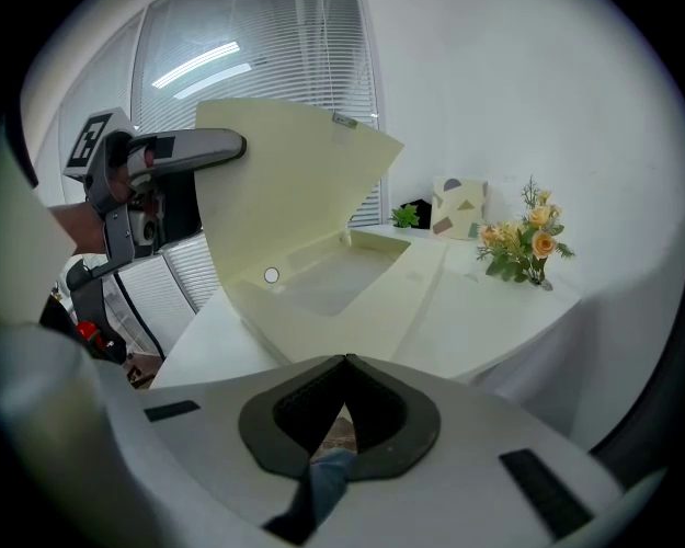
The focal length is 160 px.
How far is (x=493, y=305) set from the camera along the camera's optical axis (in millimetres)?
200

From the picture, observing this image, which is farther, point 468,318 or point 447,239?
point 447,239

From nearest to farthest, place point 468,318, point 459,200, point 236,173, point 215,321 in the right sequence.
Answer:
point 236,173 < point 468,318 < point 215,321 < point 459,200

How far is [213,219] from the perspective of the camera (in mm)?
145

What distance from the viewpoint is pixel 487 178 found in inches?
14.90

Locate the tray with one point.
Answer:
[345,272]

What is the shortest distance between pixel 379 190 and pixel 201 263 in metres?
0.872

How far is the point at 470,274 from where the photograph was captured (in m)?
0.280

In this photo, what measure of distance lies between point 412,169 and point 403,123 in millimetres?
179

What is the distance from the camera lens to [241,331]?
0.217m

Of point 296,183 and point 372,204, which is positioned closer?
point 296,183

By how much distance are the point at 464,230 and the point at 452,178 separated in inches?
6.29

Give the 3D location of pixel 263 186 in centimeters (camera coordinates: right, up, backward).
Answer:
(-9.2, 10.1, -16.9)

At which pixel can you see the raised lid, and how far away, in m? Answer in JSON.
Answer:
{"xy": [284, 178], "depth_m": 0.180}

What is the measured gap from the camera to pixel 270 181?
17.0 centimetres

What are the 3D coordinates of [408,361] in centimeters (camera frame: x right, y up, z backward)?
(7.0, -9.3, -15.8)

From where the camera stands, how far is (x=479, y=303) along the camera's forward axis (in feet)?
0.691

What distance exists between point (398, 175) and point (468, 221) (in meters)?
0.312

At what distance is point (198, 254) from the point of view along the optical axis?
63.7 cm
